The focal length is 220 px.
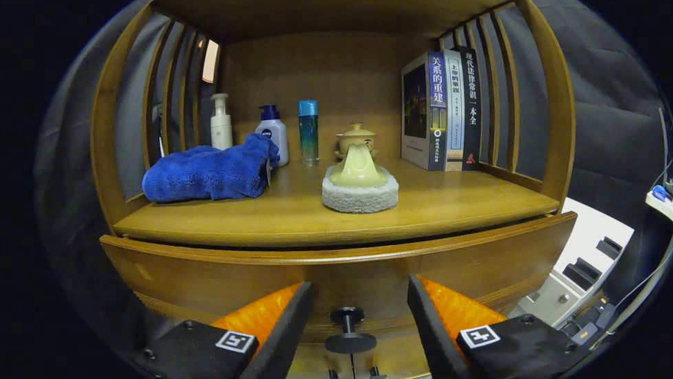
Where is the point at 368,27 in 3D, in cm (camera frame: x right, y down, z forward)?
(6.0, -42.9, 38.0)

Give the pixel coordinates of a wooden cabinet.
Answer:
(119, 144)

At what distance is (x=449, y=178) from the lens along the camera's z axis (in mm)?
298

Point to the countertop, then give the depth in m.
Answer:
[462, 205], 0.194 m

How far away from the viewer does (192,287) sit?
0.438 feet

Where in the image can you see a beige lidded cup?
(356, 139)

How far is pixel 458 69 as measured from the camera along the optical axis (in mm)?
286

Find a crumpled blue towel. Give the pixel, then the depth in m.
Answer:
[209, 174], 0.215 m

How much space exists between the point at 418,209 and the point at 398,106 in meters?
0.367

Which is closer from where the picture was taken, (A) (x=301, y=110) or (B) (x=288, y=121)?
(A) (x=301, y=110)

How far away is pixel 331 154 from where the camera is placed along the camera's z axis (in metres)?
0.499

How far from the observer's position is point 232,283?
13.2cm

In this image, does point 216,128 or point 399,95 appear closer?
point 216,128

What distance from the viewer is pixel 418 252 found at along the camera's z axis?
13.0 centimetres

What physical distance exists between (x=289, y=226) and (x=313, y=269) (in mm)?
53

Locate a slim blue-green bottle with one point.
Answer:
[308, 132]

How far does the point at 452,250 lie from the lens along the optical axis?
0.425 ft

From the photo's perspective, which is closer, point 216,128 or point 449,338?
point 449,338

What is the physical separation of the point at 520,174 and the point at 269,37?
596 mm

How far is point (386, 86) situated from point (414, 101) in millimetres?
109

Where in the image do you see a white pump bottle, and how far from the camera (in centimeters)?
(221,122), 38.5 centimeters

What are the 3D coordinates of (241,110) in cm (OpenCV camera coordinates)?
(-22.0, -20.5, 45.0)

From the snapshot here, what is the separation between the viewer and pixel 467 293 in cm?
14.0
